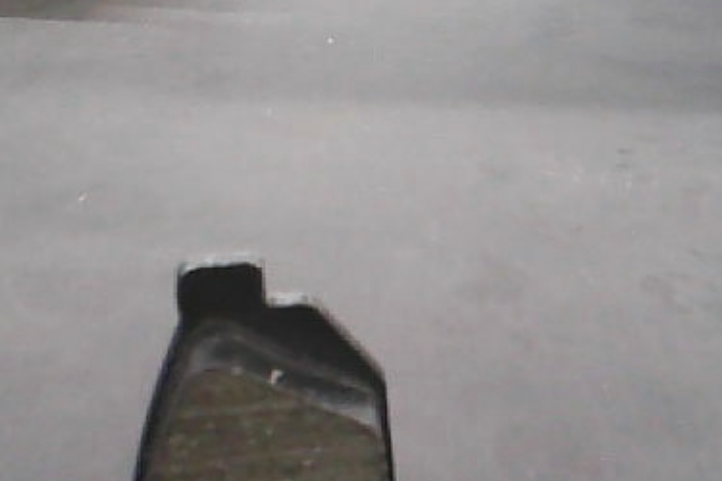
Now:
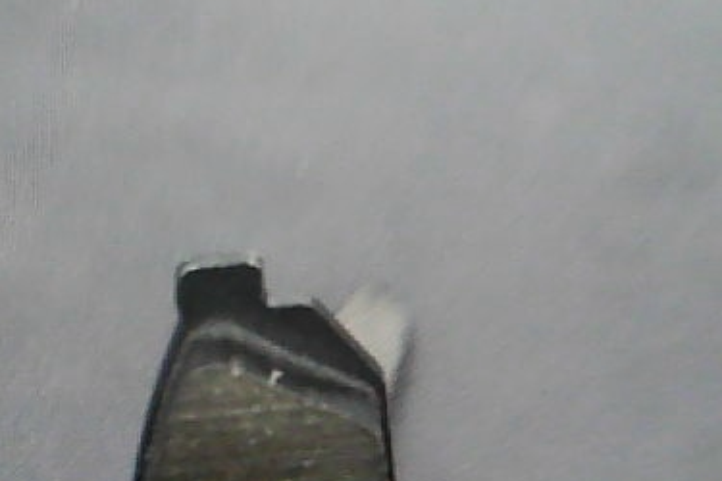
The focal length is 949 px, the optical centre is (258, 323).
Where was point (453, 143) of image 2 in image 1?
[345, 275]
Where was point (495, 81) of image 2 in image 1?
[375, 242]
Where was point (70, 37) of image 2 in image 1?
[78, 222]
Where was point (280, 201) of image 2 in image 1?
hidden
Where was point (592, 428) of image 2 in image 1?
[437, 426]
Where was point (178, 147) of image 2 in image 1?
[153, 280]
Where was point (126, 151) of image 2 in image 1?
[116, 282]
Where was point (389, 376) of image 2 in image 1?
hidden
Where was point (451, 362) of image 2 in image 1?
hidden
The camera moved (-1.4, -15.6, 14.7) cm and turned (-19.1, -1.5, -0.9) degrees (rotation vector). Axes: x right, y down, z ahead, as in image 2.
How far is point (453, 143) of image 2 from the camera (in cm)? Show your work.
Same point in image 1: (345, 275)
Lens distortion: small
Corrected for the turn = (345, 275) rotated by (19.1, 1.5, 0.9) degrees = (381, -59)
Disparity in y = -59 - 143 = -202 px
Pixels from centre = -59 - 323 = -382 px
Depth = (focal length * move down - pixels from centre * move ahead) / disparity = (949 * (-15.6) - (-382) * 14.7) / (-202) = (-14804.4 - (-5615.4)) / (-202) = -9189 / (-202) = 45.5 cm
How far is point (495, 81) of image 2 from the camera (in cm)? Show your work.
Same point in image 1: (375, 242)
Lens distortion: small
Corrected for the turn = (375, 242) rotated by (19.1, 1.5, 0.9) degrees = (416, -98)
Disparity in y = -98 - 81 = -179 px
Pixels from centre = -98 - 323 = -421 px
Depth = (focal length * move down - pixels from centre * move ahead) / disparity = (949 * (-15.6) - (-421) * 14.7) / (-179) = (-14804.4 - (-6188.7)) / (-179) = -8615.7 / (-179) = 48.1 cm
